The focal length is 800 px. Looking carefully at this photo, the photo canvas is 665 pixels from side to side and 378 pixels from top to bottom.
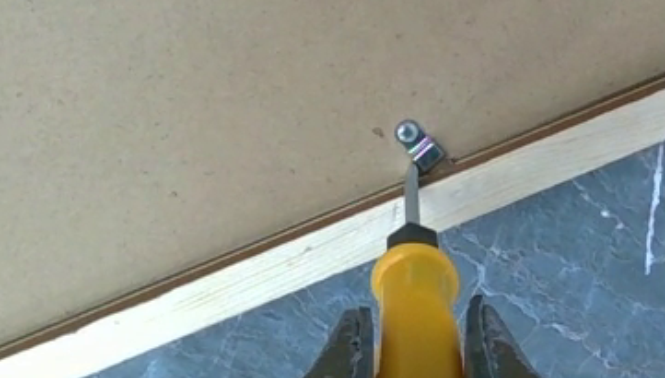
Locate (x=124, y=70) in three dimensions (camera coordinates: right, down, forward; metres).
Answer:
(-0.055, -0.032, 0.226)

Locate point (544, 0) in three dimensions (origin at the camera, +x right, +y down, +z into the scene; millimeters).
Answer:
(61, -54, 225)

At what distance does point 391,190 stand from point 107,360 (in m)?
0.099

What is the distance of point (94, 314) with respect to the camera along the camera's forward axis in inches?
9.66

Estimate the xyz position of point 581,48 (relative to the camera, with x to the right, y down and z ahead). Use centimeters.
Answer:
(7.4, -4.1, 23.0)

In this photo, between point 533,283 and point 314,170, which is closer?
point 314,170

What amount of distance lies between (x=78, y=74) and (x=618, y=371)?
7.79 inches

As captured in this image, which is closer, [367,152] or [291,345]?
[367,152]

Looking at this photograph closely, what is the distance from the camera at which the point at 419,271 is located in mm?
147

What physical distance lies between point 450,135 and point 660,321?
104mm

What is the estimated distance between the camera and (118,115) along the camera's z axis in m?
0.230

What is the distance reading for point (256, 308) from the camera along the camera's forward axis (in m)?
0.256

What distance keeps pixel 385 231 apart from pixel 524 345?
0.224ft

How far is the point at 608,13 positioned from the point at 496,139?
4.9 cm

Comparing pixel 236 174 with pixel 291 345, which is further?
pixel 291 345

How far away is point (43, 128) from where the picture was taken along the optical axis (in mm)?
230

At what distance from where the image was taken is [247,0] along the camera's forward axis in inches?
8.75

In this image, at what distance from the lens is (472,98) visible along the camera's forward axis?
0.764 feet

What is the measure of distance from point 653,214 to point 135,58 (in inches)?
6.55

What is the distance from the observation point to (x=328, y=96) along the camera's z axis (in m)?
0.231

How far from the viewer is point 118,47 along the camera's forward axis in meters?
0.224
